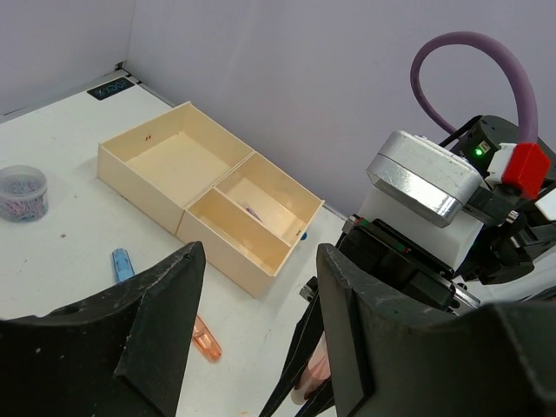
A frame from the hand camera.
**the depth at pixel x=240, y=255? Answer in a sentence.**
Relative to the camera, pixel x=240, y=255 sits at a depth of 51 centimeters.

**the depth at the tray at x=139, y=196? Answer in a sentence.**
Relative to the camera, the tray at x=139, y=196 sits at a depth of 54 centimeters.

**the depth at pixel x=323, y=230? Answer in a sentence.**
Relative to the camera, pixel x=323, y=230 sits at a depth of 72 centimeters.

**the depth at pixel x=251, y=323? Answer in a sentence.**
Relative to the camera, pixel x=251, y=323 sits at a depth of 52 centimeters.

